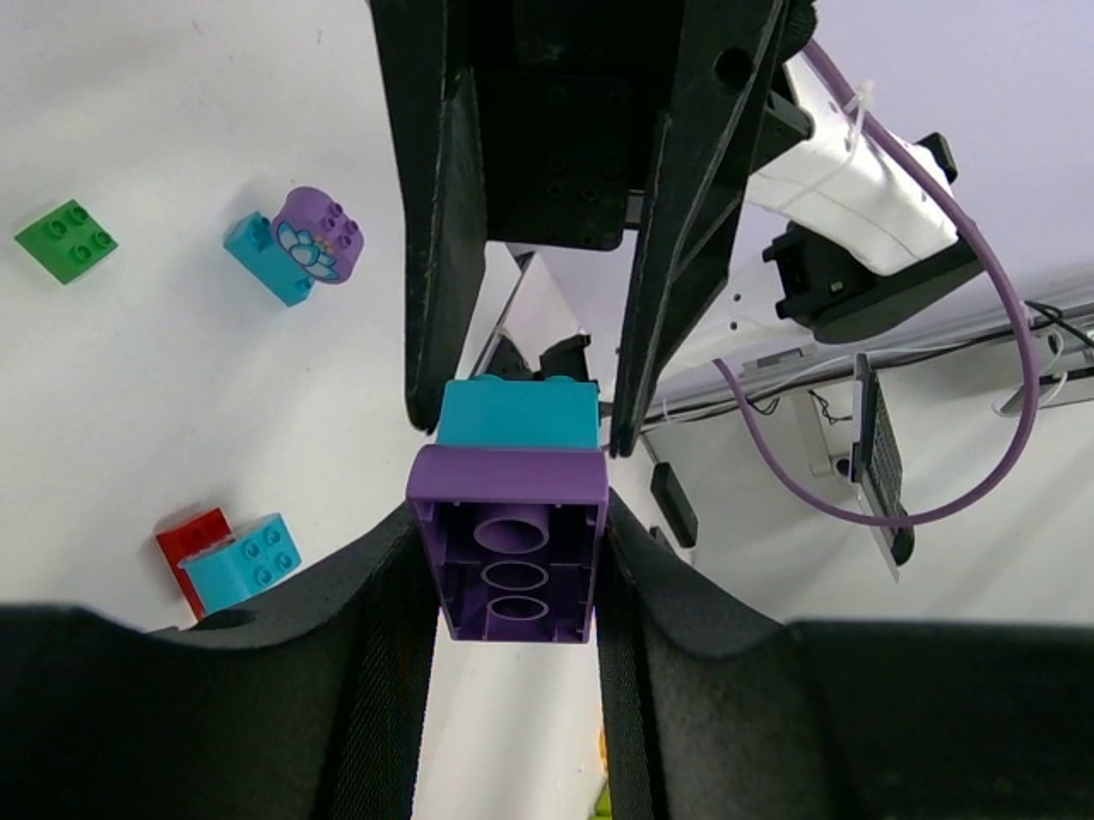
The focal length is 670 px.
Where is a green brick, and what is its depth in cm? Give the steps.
Position in the image: (65, 240)
Edges: (41, 264), (91, 217)
Span in the image = √((91 - 41)² + (264 - 217)²) = 69 px
Real span ≈ 3.6 cm
Depth = focal length × real span / span in the image = 670 × 3.6 / 69 = 35.0 cm
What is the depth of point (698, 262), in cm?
18.0
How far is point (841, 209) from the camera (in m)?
0.364
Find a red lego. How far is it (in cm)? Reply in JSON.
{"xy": [207, 530], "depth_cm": 38.5}
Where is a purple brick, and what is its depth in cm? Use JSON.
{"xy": [510, 520], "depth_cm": 12.4}
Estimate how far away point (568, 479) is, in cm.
10.6
